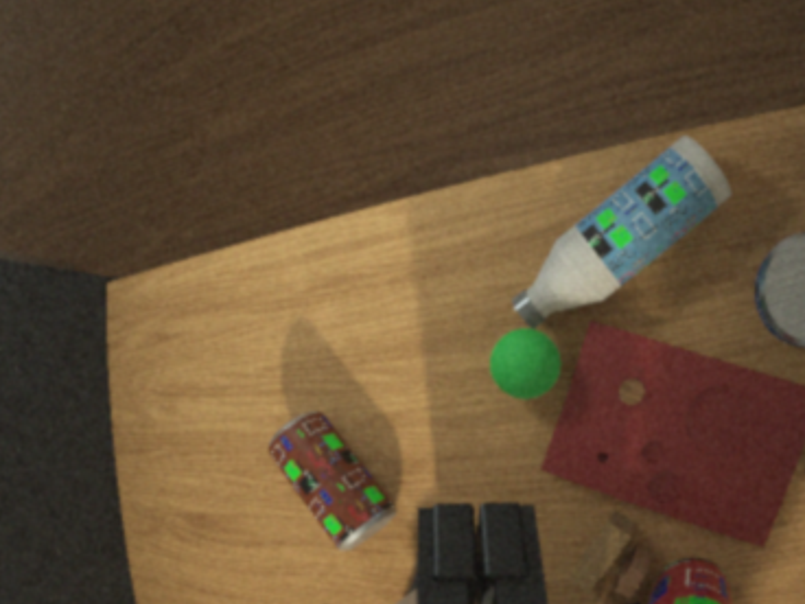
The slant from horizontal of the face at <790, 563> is 0 deg.
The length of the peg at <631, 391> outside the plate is 0.7 cm.
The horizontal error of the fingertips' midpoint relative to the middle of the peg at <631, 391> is 1.1 cm.
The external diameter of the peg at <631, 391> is 2.0 cm.
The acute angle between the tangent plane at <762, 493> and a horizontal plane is 0 deg.
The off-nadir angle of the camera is 28 deg.
